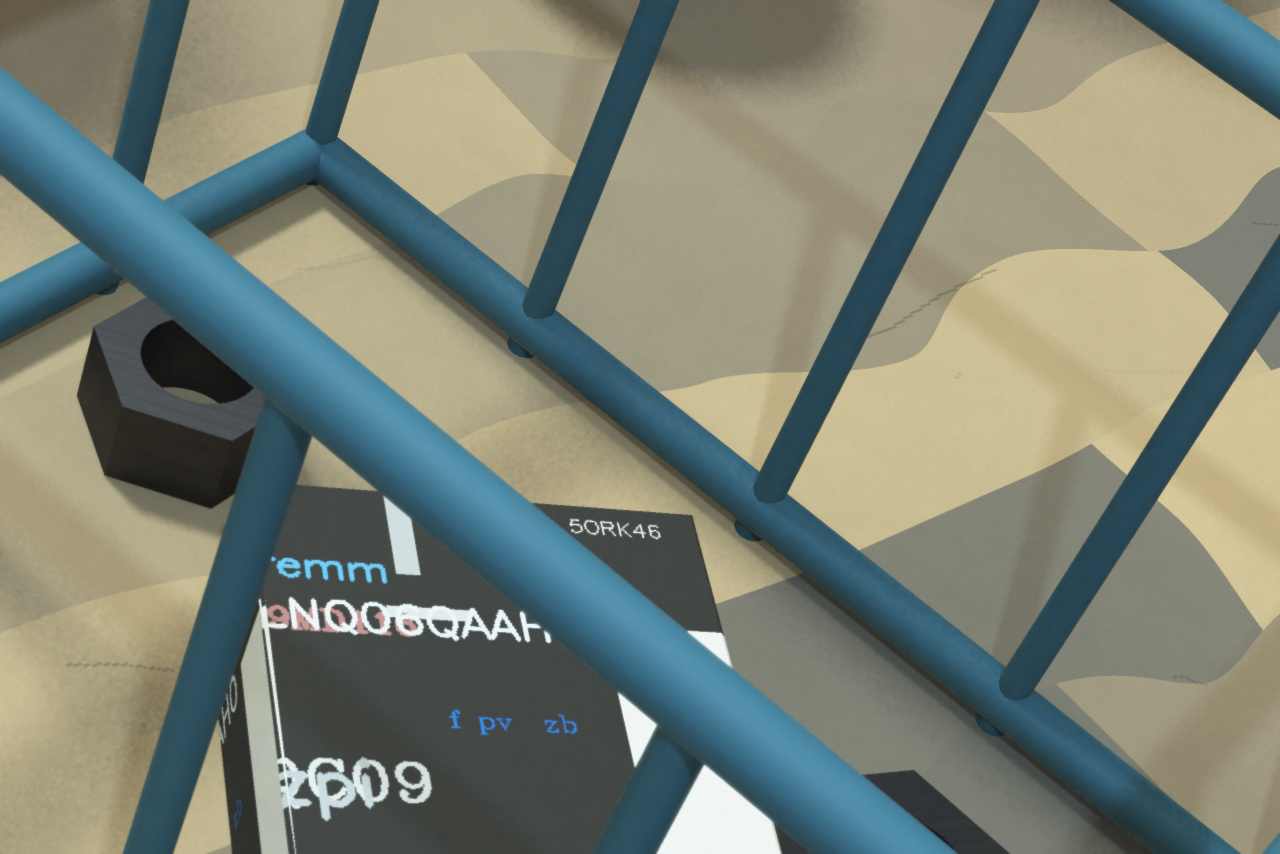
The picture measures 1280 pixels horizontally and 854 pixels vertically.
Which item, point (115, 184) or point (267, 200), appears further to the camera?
point (267, 200)

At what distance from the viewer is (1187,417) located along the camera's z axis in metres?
0.424

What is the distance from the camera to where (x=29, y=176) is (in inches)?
11.62

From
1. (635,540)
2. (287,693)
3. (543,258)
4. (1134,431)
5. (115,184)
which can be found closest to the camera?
(115,184)

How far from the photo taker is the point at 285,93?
0.541 metres

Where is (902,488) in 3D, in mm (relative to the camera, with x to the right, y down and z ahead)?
(50, 12, 516)

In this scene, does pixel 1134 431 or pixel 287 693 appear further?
pixel 1134 431

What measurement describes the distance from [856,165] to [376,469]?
318 mm

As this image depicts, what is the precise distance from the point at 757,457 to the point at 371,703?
13.1 centimetres

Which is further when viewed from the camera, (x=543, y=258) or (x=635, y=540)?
(x=543, y=258)

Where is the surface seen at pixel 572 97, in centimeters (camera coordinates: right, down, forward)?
(-1.4, -6.9, 56.9)

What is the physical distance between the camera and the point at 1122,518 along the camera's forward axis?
440 millimetres

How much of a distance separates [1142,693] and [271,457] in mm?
246

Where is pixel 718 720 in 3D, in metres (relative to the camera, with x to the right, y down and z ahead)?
(0.008, 0.029, 0.268)

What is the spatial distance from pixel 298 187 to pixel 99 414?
0.079m

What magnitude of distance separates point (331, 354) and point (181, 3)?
0.173 meters

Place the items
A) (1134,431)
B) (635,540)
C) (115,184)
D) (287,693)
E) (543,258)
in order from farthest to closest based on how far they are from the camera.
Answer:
(1134,431) → (543,258) → (635,540) → (287,693) → (115,184)

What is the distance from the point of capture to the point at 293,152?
51.2 cm

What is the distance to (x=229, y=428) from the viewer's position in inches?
17.62

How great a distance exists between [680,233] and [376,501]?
0.141 m

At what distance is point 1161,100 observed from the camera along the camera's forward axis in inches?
25.23

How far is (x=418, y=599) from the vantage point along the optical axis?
0.415m

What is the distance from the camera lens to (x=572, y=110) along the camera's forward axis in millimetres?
566
